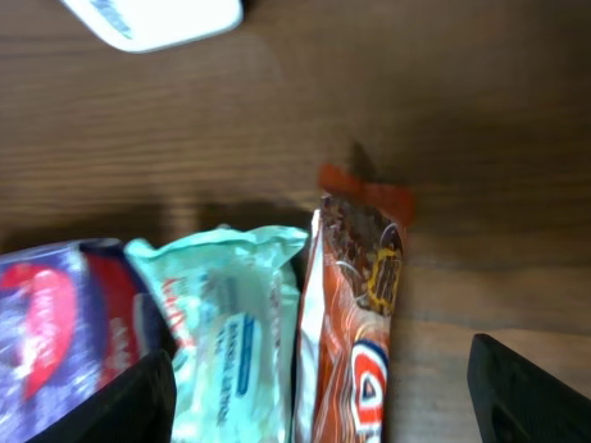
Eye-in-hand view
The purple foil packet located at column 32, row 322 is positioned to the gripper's left.
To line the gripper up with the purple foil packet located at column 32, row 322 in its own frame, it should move 12.1 centimetres to the left and 4.1 centimetres down.
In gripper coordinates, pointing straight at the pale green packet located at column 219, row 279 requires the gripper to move down.
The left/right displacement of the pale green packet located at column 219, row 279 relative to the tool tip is 3.9 centimetres to the left.
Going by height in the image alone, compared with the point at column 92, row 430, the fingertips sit higher.
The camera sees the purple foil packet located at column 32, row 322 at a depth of 18.0 centimetres.
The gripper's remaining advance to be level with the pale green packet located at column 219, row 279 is 8.2 centimetres.
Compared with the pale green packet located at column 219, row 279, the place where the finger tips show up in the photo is lower.
